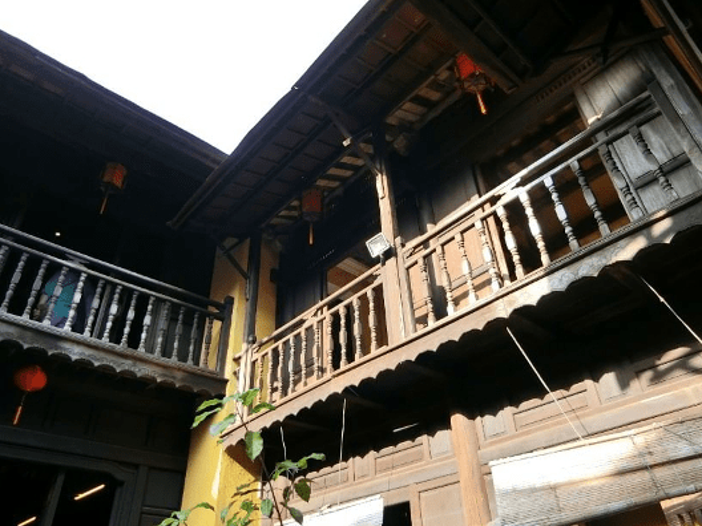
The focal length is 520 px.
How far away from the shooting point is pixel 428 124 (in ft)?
24.0

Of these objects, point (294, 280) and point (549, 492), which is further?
point (294, 280)

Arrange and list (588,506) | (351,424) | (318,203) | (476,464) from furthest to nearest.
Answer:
(318,203) → (351,424) → (476,464) → (588,506)

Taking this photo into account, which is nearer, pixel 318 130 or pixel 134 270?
pixel 318 130

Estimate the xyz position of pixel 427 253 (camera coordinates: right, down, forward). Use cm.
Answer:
(79, -10, 533)

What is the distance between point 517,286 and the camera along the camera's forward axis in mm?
4318

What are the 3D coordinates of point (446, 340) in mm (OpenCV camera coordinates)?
(863, 705, 4723)

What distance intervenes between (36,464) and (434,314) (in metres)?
5.36

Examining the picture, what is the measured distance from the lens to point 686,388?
396cm

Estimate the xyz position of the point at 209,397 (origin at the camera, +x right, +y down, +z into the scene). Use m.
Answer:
(-2.11, 2.01, 7.69)

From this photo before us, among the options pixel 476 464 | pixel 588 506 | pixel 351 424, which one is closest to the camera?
pixel 588 506

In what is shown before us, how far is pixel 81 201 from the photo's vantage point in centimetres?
870

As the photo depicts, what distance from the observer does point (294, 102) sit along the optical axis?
6805 mm

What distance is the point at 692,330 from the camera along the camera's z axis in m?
3.95

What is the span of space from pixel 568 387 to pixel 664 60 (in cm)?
305

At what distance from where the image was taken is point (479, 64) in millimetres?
5243

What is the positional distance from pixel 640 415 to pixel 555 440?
73 centimetres

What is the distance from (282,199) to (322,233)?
0.90m

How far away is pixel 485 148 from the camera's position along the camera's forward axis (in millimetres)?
6551

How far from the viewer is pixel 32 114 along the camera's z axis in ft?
26.3

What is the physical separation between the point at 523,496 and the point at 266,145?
18.2 feet

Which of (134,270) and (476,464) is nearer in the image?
(476,464)

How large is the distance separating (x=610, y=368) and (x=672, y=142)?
76.4 inches
